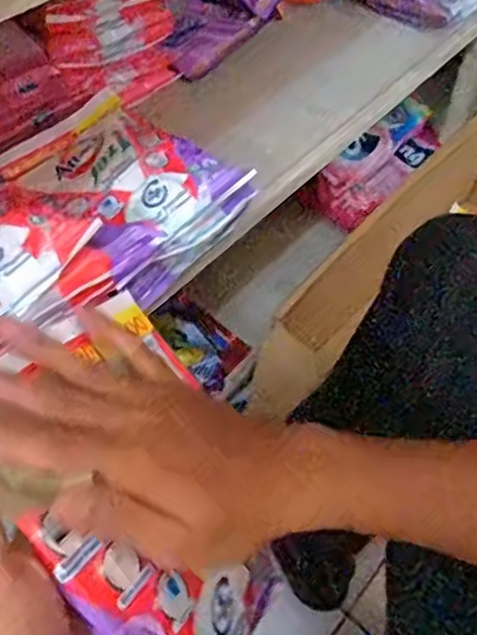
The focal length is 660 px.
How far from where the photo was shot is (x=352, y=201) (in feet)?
3.370

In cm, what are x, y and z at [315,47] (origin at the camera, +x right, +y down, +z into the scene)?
(10.6, -36.6, 84.8)

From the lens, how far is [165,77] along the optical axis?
0.776m

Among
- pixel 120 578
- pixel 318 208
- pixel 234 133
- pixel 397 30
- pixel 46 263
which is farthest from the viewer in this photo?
pixel 318 208

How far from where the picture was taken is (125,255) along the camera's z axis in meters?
0.547

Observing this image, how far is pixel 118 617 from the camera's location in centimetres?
32.9

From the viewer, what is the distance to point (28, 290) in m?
0.489

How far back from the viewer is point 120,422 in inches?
13.52

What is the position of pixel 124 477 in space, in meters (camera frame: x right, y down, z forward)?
(-0.053, 0.073, 0.331)

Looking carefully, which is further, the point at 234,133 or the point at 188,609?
the point at 234,133

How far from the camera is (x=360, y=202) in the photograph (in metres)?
1.028

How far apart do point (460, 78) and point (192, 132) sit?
1.642ft

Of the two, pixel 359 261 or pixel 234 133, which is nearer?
pixel 234 133

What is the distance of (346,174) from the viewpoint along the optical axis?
1.010 meters

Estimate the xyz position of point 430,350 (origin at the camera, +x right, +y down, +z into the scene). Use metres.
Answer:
(0.188, 0.030, 0.658)

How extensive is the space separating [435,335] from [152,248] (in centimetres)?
29.2

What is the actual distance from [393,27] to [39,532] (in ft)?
2.618

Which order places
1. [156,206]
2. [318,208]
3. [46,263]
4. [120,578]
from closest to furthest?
[120,578] < [46,263] < [156,206] < [318,208]

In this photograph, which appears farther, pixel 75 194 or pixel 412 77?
pixel 412 77

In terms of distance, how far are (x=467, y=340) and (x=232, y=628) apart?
0.359 meters

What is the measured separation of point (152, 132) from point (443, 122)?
2.161ft

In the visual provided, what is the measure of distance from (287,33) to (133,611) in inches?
29.72

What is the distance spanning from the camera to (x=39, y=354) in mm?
351
